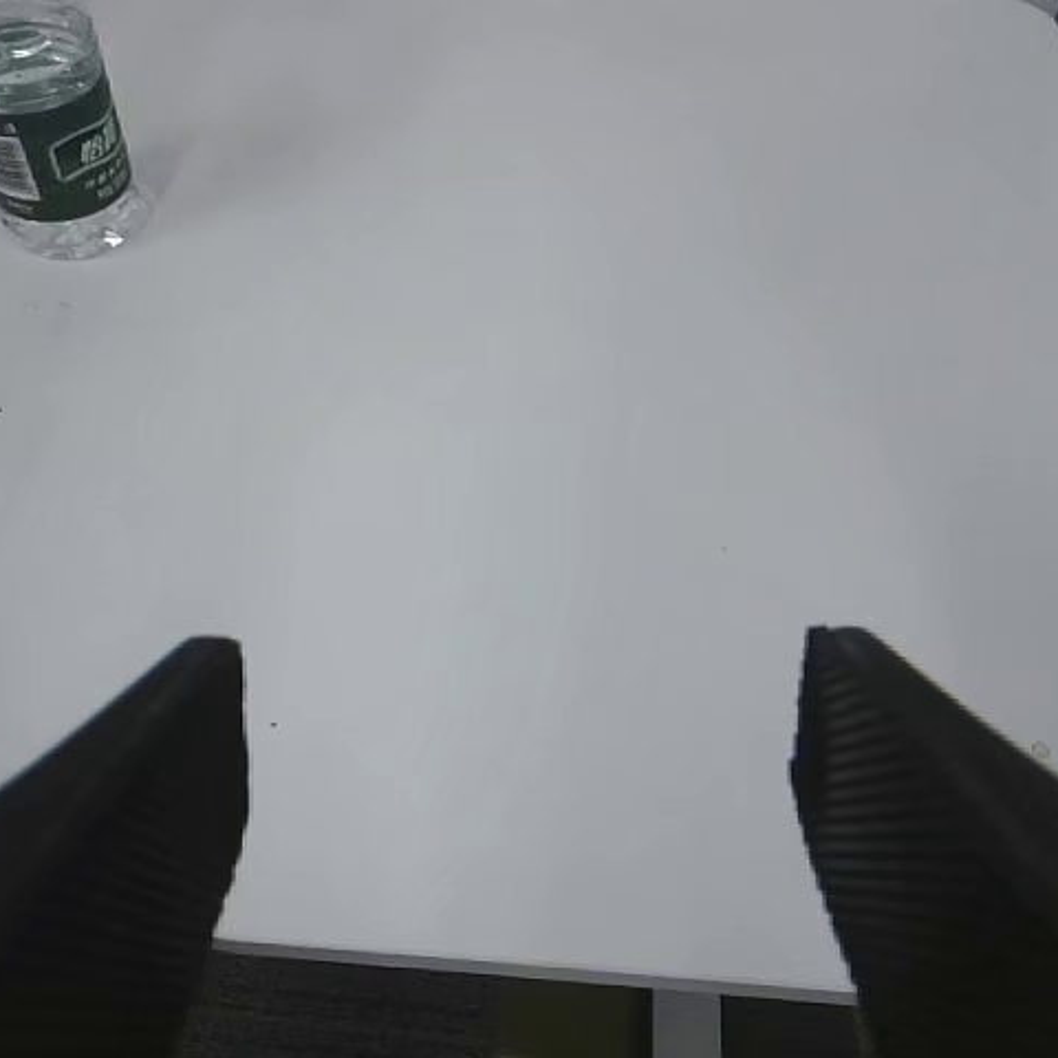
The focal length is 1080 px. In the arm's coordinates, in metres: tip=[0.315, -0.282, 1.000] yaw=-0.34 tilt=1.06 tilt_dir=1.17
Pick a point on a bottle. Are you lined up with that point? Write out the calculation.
Bottle: pixel (18, 60)
Going straight down, the gripper lands at: (427, 1056)
Gap right in the picture ≈ -0.171 m
Gap up in the picture ≈ 0.325 m
Picture right, in the arm's axes = (cos(yaw), sin(yaw)) = (cos(-0.34), sin(-0.34)) = (0.943, -0.333)
Picture up, in the arm's axes = (-sin(yaw), cos(yaw)) = (0.333, 0.943)
Move = gap right · picture right + gap up · picture up = -0.171 · (0.943, -0.333) + 0.325 · (0.333, 0.943) = (-0.053, 0.363) m
Target = tip + move = (0.315, -0.282) + (-0.053, 0.363) = (0.262, 0.081) m
Distance to move = √((-0.053)² + 0.363²) = 0.367 m
Lined up (within 0.02 m)? 0.367 ≥ 0.02, so no
